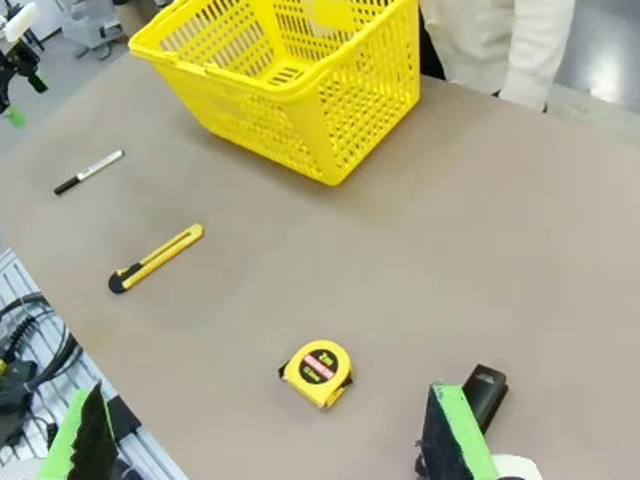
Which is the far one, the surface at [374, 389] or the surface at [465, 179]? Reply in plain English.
The surface at [465, 179] is the farther one.
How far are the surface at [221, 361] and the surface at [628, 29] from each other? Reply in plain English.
Just about 2.257 m.
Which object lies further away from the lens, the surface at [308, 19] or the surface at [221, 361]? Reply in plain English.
The surface at [308, 19], by depth.
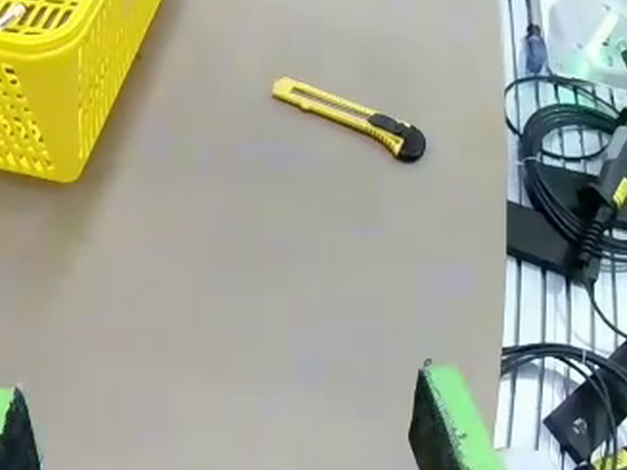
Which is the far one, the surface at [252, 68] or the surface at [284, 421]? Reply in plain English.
The surface at [252, 68] is the farther one.
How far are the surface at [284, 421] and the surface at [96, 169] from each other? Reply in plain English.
Just about 0.253 m.
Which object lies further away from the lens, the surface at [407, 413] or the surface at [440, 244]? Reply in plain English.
The surface at [440, 244], by depth.
